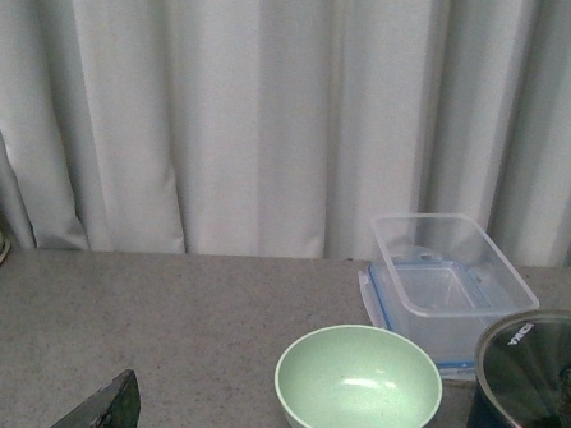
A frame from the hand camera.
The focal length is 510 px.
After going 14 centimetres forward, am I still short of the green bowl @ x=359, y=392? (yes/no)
Yes.
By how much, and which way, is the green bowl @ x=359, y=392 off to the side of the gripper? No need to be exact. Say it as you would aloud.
Right by five centimetres.
